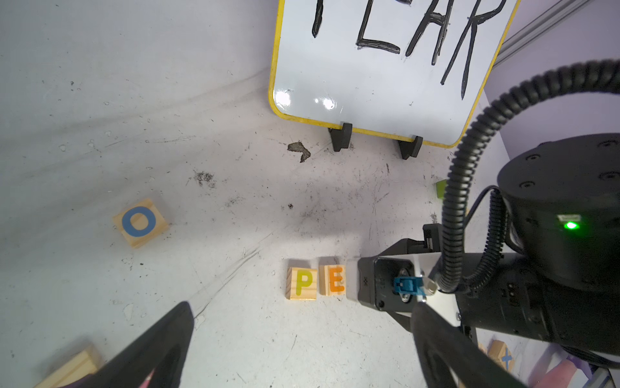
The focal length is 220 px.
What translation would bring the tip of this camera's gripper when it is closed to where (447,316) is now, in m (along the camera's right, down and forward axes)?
(0.112, 0.041, 0.076)

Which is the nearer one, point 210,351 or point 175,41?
point 210,351

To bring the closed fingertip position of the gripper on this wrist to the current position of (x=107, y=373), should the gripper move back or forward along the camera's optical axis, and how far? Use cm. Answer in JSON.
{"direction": "back", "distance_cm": 3.5}

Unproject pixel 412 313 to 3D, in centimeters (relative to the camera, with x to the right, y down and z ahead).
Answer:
(4.8, 5.1, 9.7)

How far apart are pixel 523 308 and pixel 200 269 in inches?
10.06

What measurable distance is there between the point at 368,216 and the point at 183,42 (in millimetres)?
313

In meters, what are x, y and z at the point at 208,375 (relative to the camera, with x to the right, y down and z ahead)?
(-0.083, 0.149, 0.188)

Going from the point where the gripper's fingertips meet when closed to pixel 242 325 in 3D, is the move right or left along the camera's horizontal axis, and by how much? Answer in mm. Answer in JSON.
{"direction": "left", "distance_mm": 60}

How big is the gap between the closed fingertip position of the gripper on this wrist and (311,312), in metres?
0.16

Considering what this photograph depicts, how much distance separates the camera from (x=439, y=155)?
42.2 cm

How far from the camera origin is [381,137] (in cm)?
36.4

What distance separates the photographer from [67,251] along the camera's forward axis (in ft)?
0.57

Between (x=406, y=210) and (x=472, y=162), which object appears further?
(x=406, y=210)

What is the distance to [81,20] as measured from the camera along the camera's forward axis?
222 mm

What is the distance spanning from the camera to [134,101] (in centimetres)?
22.2

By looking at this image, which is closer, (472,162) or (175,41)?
(472,162)

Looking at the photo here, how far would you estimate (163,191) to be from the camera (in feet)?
0.69

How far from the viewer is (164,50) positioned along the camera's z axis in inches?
9.81

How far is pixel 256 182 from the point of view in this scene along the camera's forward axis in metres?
0.25

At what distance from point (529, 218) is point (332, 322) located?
19.9 centimetres

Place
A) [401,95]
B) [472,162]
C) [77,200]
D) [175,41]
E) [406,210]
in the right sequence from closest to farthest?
[472,162] → [77,200] → [175,41] → [401,95] → [406,210]

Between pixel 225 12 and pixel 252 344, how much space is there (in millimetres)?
381

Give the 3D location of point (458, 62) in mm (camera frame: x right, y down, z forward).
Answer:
(230, -180, 325)

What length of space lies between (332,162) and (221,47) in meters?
0.20

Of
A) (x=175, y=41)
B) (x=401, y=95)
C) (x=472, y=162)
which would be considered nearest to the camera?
(x=472, y=162)

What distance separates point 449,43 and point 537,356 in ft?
1.69

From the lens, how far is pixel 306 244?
0.26 meters
